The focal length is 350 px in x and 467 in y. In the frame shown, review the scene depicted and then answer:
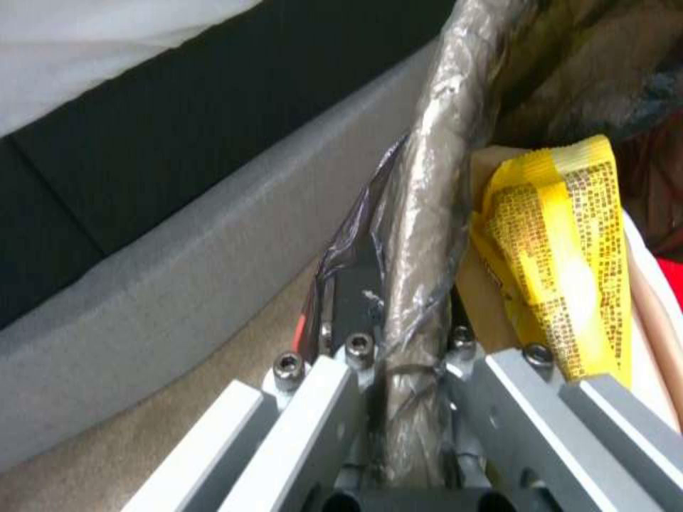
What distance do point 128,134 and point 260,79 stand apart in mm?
122

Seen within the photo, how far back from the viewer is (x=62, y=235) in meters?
0.311

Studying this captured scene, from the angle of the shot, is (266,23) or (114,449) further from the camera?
(114,449)

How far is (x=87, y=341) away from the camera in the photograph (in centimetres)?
35.9

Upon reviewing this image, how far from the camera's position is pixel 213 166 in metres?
0.354

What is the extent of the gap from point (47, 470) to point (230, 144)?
1.326 feet

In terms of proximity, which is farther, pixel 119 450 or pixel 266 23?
pixel 119 450

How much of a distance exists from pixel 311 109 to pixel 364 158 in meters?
0.108

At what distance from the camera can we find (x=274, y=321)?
50.7 centimetres

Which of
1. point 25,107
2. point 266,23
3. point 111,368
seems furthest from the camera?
point 111,368

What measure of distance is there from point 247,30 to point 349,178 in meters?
0.205

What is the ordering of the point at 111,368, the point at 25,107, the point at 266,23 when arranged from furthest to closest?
the point at 111,368
the point at 266,23
the point at 25,107

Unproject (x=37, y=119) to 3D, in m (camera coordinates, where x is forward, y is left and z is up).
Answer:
(0.252, 0.223, 0.078)

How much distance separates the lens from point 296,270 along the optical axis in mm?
513

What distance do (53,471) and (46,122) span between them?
0.367m

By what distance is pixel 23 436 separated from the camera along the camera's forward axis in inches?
15.86

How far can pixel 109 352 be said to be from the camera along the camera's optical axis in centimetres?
38.2

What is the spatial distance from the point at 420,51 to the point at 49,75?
379 millimetres

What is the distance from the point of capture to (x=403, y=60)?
427 millimetres

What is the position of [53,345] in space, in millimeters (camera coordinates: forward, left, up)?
(340, 285, -65)

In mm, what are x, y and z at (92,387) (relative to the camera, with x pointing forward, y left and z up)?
(403, 290, -114)

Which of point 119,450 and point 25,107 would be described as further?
point 119,450

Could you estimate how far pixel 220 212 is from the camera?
372mm
